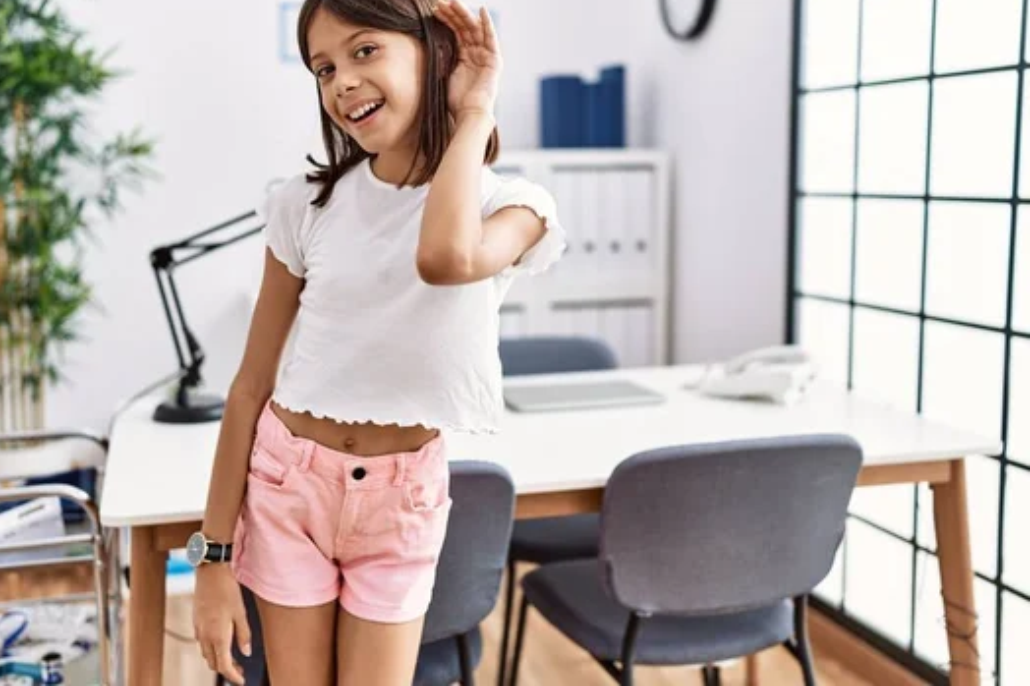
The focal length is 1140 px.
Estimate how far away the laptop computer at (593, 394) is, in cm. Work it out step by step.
Edges: (504, 402), (659, 392)
Physical size parallel to the image plane ≈ 33.5 cm
Size in pixels = sqrt((659 - 504)^2 + (402 - 392)^2) = 155 px
Distance from the camera = focal length * physical size / size in pixels = 1140 * 33.5 / 155 = 246.4 cm
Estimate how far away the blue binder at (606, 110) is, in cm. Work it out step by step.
Edges: (606, 66), (606, 147)
Physical size parallel to the image plane ≈ 27.7 cm
Size in pixels = 147 - 66 = 81 px
Distance from the camera = focal length * physical size / size in pixels = 1140 * 27.7 / 81 = 389.9 cm
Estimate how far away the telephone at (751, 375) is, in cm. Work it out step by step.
Edges: (690, 383), (811, 382)
Physical size parallel to the image plane ≈ 26.0 cm
Size in pixels = sqrt((811 - 690)^2 + (383 - 382)^2) = 121 px
Distance from the camera = focal length * physical size / size in pixels = 1140 * 26.0 / 121 = 245.0 cm
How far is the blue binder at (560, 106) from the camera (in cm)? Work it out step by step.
Edges: (563, 74), (563, 148)
Physical size parallel to the image plane ≈ 24.9 cm
Size in pixels = 148 - 74 = 74 px
Distance from the camera = focal length * physical size / size in pixels = 1140 * 24.9 / 74 = 383.6 cm
